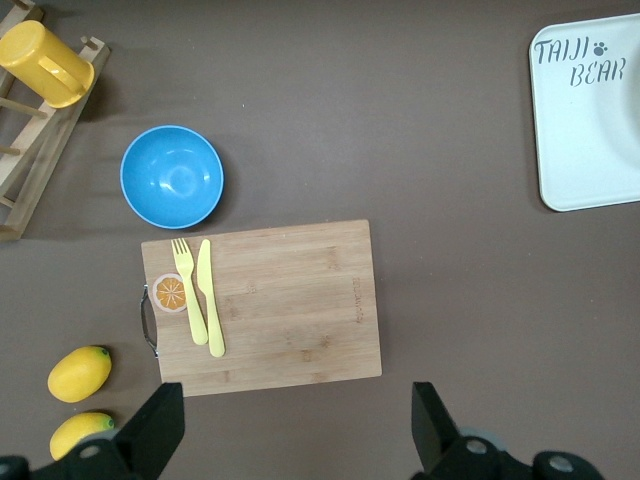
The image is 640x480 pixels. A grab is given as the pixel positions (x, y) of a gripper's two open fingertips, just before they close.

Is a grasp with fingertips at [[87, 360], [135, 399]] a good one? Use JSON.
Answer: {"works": false, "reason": "finger_hits_object"}

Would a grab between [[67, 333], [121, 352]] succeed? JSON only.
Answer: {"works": false, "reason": "slips"}

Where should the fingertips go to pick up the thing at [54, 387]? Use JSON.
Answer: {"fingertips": [[66, 347], [104, 393]]}

